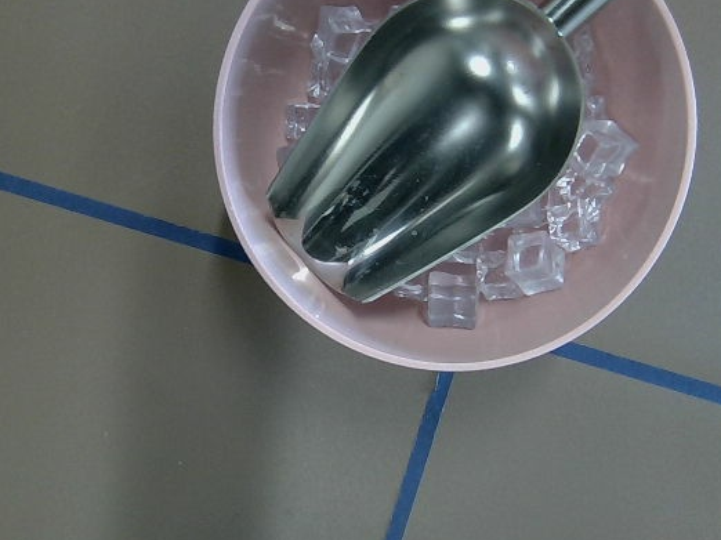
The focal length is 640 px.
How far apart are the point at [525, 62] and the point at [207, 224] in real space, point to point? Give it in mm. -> around 193 mm
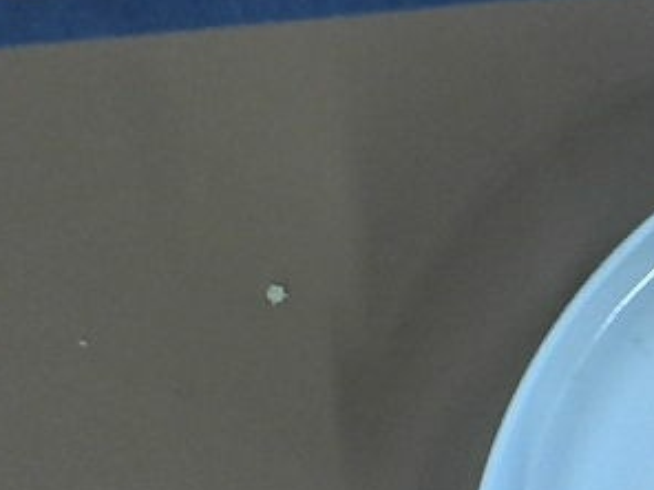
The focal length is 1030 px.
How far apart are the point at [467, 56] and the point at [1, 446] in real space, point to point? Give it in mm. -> around 112 mm
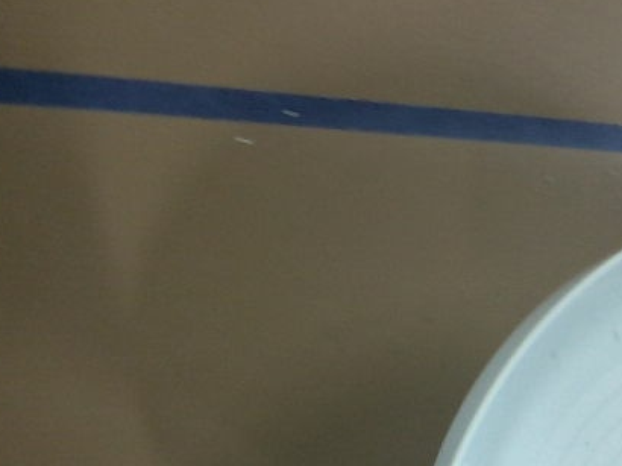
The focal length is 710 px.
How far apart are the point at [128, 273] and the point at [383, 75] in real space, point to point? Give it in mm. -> around 102 mm
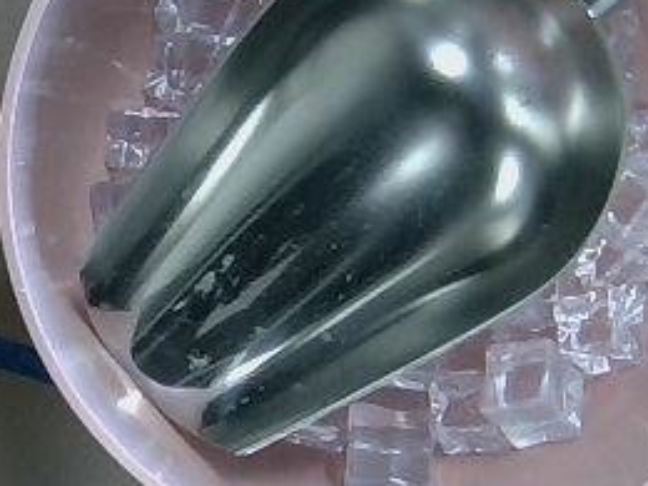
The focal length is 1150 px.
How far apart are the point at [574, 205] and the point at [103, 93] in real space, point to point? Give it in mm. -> around 134 mm
